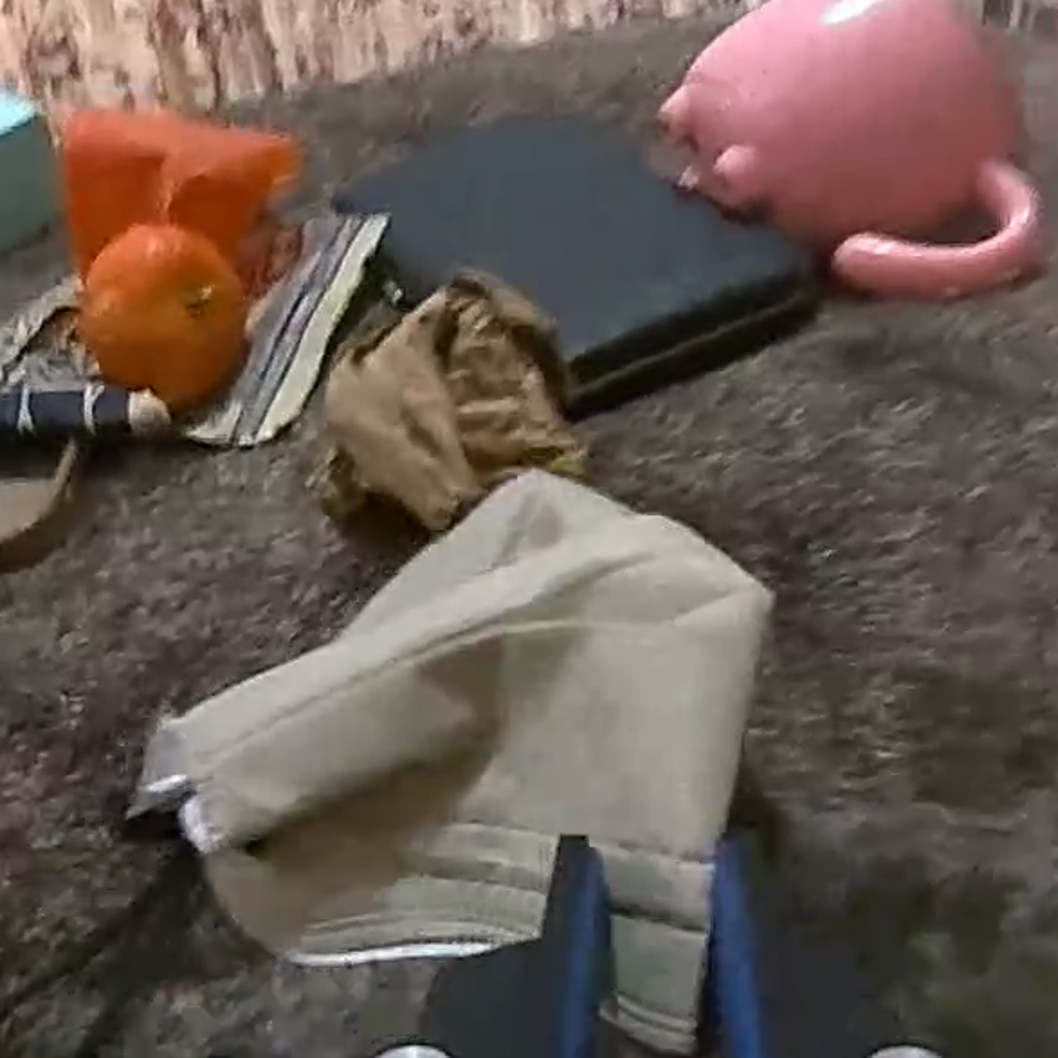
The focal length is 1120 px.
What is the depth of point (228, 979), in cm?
13.4
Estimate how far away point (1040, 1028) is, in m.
0.12
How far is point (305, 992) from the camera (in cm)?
13.2
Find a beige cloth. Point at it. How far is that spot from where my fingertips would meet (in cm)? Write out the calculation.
Where the fingertips would meet: at (659, 882), depth ~ 12.9 cm
Beige cloth: at (505, 673), depth ~ 13.7 cm
Ahead = object depth - fingertip depth = 13.7 - 12.9 = 0.8 cm
Right of the fingertips ~ -1.9 cm
Down from the fingertips ~ -2.4 cm
Total distance = sqrt(ahead**2 + right**2 + down**2) = sqrt(0.8**2 + (-1.9)**2 + (-2.4)**2) = 3.2 cm
